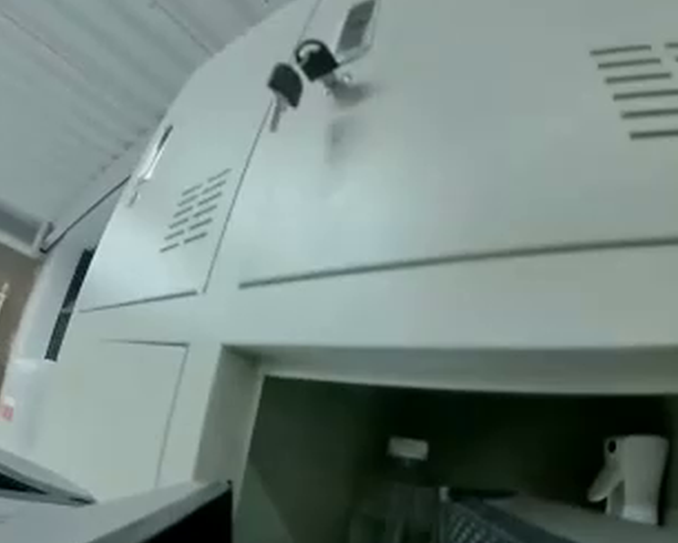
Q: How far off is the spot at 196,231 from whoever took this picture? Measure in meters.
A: 0.226
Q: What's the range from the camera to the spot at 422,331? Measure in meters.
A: 0.107
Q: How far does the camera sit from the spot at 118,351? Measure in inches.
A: 8.7
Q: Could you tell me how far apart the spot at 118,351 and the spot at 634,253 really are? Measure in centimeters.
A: 29.8
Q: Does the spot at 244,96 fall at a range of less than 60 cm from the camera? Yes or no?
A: yes
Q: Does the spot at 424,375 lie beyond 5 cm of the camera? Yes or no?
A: yes
